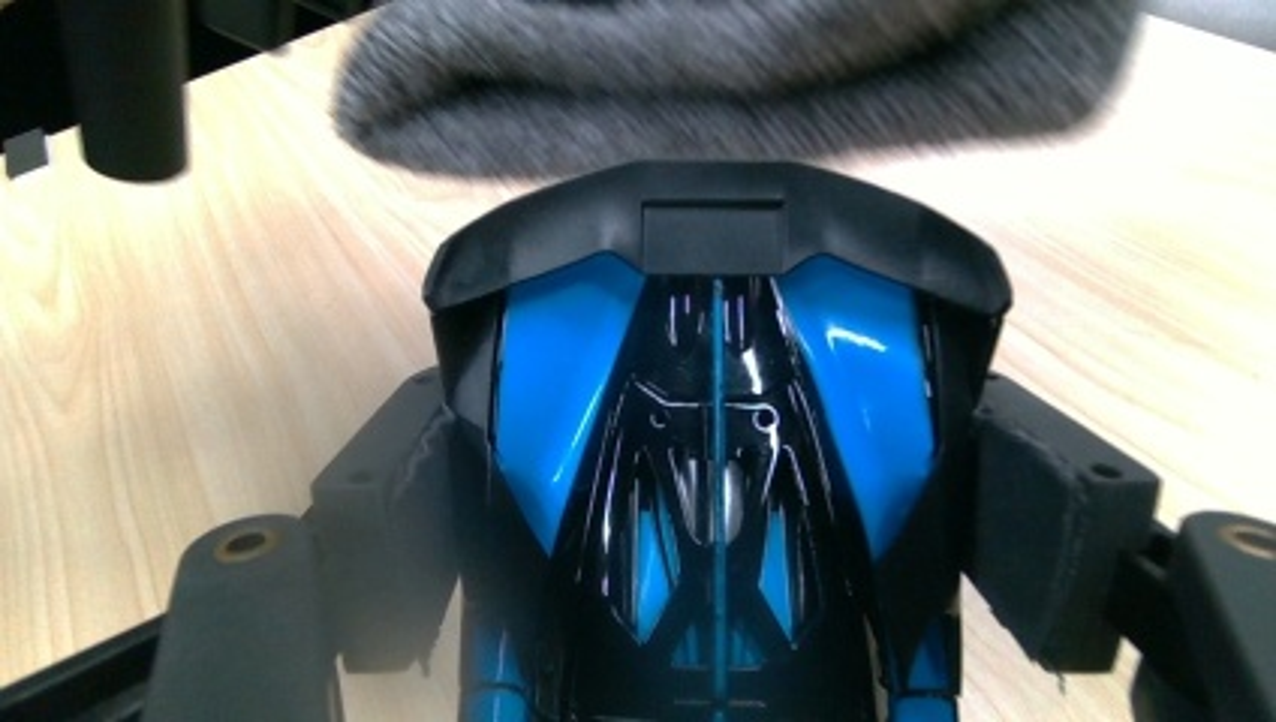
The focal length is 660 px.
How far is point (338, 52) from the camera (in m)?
0.42
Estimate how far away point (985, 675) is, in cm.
16.6
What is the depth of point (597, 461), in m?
0.08
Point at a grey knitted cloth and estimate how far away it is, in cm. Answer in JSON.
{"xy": [495, 85], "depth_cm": 12.7}
